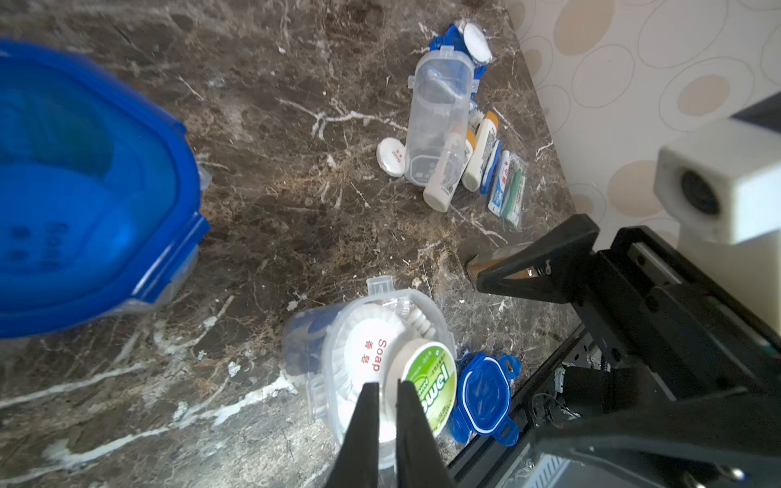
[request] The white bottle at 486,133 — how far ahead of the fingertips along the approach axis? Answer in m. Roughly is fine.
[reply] About 0.37 metres.
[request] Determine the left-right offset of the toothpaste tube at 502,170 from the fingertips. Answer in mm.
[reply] 188 millimetres right.
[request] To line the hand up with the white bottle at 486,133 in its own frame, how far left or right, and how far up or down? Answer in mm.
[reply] 149 millimetres right / 42 millimetres up.
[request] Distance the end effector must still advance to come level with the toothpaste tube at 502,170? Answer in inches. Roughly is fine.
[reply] About 15 inches.
